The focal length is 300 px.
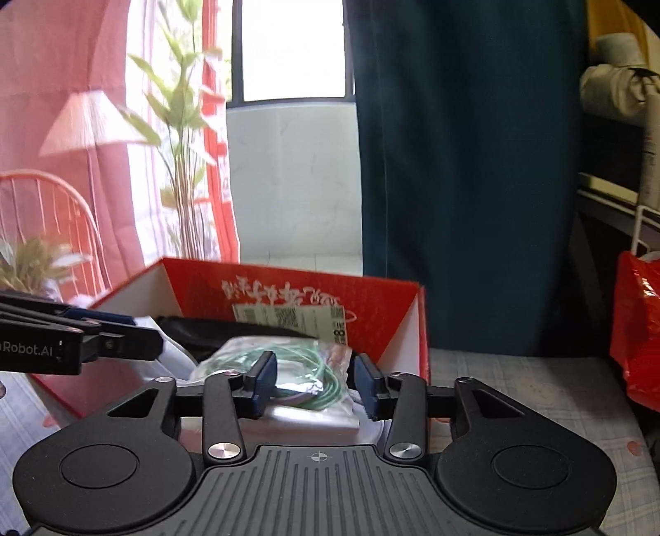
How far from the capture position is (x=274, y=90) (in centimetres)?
170.1

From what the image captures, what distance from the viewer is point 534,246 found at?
29.7cm

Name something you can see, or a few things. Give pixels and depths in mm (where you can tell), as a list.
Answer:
- red box (384, 326): 302 mm
- bagged cable (297, 371)

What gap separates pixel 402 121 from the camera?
30.9 cm

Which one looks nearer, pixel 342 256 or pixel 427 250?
pixel 427 250

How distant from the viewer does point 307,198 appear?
191.3cm

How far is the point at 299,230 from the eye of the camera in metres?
2.00

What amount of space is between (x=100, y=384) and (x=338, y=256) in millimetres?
1912

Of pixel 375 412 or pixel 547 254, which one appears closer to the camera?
pixel 375 412

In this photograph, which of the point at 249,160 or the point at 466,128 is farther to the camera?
the point at 249,160

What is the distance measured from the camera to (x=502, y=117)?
0.25 m

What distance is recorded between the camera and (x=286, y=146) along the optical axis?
1771 mm

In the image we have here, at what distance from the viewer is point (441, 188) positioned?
13.01 inches

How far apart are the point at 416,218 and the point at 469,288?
0.12m

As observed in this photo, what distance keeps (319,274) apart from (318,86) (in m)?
1.89

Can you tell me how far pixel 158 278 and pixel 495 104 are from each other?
43.8 centimetres

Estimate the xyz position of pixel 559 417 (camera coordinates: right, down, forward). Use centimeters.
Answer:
(28.4, 15.1, 25.1)

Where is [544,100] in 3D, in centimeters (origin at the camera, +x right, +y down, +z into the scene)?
(23.9, -19.6, 20.8)
